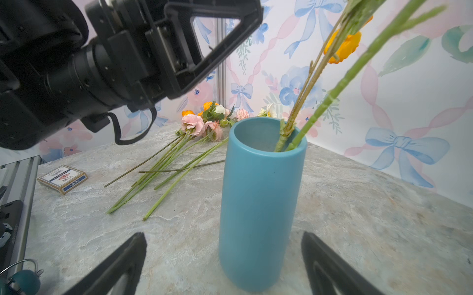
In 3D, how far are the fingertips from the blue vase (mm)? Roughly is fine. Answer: about 61 millimeters
